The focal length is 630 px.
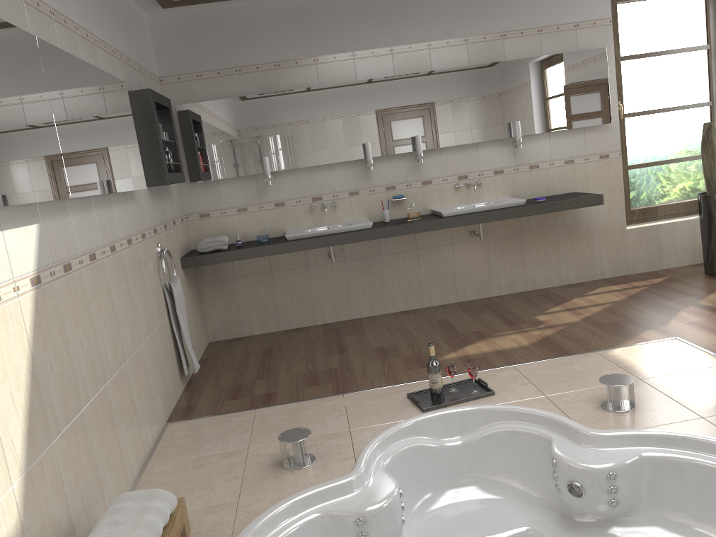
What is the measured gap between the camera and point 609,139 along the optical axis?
17.1ft

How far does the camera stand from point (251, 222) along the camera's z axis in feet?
16.6

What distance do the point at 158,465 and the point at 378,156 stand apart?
300 cm

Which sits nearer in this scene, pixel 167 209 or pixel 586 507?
pixel 586 507

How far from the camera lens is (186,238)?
4.92 meters

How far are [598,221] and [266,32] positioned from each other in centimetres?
313

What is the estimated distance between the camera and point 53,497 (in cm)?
207

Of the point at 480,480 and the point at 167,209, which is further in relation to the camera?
the point at 167,209

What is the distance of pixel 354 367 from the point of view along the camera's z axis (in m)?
4.02

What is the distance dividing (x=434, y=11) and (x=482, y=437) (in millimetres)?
3415

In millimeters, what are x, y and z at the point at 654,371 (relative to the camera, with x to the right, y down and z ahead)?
(1548, 535, 3268)

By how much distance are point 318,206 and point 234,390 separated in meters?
1.78

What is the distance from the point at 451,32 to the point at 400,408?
3.16 meters

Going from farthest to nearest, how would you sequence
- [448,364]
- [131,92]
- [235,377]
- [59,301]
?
[235,377]
[131,92]
[448,364]
[59,301]

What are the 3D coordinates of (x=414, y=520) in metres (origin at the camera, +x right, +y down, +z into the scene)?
(0.26, 1.16, 2.90)

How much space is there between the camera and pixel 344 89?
4.89m

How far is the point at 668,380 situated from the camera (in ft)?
10.3

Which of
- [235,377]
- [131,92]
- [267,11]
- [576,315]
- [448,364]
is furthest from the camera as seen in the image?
[267,11]

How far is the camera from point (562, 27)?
505cm

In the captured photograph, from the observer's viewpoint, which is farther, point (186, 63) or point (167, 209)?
point (186, 63)

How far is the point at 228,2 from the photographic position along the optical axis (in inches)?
187

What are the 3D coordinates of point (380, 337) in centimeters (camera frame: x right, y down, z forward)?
(17, 51, 460)

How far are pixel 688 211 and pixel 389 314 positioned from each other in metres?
2.82
